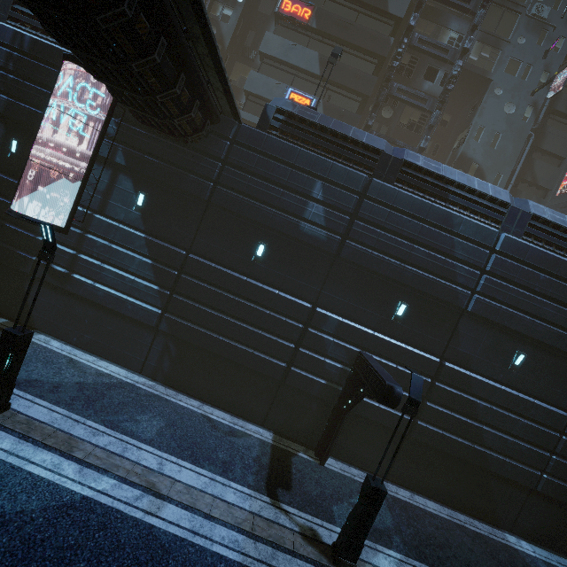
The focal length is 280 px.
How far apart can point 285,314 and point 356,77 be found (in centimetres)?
1954

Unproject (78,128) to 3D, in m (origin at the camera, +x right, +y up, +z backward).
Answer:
(-8.82, 6.65, -12.19)

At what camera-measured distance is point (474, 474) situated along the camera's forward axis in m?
12.6

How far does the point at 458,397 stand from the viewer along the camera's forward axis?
40.1 ft

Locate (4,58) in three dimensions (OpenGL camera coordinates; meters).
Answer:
(-11.94, 9.62, -12.15)

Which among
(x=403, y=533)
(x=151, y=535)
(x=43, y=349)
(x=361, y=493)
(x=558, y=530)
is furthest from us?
(x=558, y=530)

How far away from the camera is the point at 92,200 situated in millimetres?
12523

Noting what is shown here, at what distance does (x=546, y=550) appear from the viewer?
12.5m

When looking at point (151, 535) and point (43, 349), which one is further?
point (43, 349)

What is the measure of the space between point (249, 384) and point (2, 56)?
1770cm

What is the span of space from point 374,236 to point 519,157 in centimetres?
2225

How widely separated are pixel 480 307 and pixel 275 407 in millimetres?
9863

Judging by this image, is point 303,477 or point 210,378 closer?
point 303,477

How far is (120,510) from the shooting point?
688 centimetres

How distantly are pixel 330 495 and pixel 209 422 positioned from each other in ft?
17.5

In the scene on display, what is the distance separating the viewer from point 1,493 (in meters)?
6.21

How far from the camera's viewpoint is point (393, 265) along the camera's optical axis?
1207 cm

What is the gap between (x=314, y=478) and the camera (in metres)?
10.8

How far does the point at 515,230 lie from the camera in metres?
12.3

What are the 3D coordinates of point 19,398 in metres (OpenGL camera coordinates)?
(-8.24, -3.59, -8.87)

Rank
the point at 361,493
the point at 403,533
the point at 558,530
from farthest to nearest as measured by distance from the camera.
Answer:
the point at 558,530
the point at 403,533
the point at 361,493

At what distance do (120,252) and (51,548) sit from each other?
32.0ft
